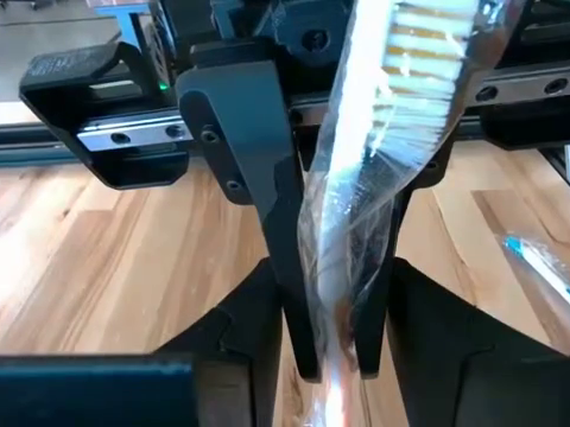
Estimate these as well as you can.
Distance from the fingertips to the wrapped pink handle at (331, 338): 0.03 m.
